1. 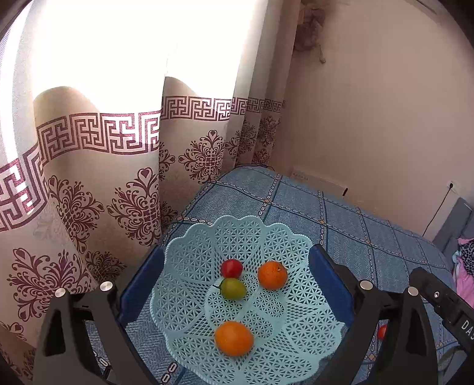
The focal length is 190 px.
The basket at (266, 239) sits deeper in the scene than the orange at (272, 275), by 4.9cm.
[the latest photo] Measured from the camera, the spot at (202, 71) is 32.1cm away.
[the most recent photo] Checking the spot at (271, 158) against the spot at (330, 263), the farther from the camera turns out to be the spot at (271, 158).
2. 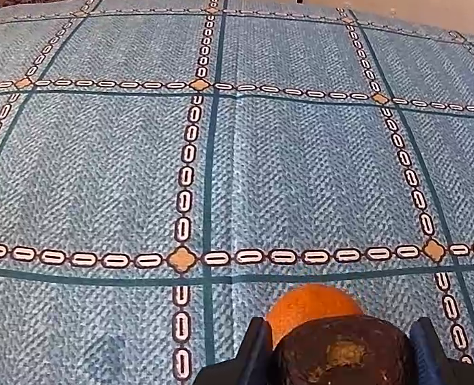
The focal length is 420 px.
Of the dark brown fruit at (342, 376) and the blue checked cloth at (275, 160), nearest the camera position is the dark brown fruit.
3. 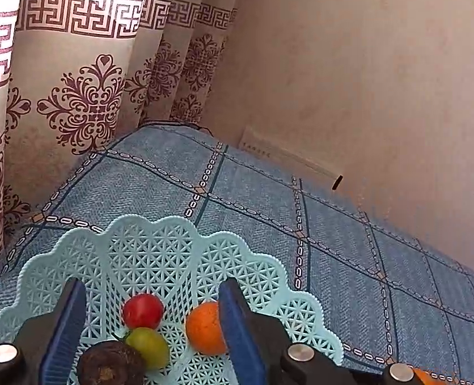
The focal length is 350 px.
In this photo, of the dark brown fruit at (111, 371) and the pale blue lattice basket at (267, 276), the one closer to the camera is the dark brown fruit.
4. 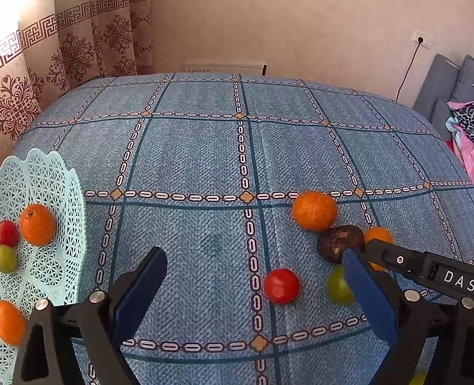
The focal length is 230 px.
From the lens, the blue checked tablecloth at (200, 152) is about 24.5cm away.
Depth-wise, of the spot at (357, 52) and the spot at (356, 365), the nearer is the spot at (356, 365).
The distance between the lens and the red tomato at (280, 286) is 14.7cm.
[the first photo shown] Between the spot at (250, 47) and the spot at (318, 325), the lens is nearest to the spot at (318, 325).
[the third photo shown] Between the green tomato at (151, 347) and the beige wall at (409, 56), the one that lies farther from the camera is the beige wall.
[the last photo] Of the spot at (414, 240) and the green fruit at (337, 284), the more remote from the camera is the spot at (414, 240).
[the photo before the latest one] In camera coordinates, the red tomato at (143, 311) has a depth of 21.8cm.
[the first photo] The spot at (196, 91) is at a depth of 34.1cm.
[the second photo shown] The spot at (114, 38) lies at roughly 31.8cm from the camera.
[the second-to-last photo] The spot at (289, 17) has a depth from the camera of 109.1cm.
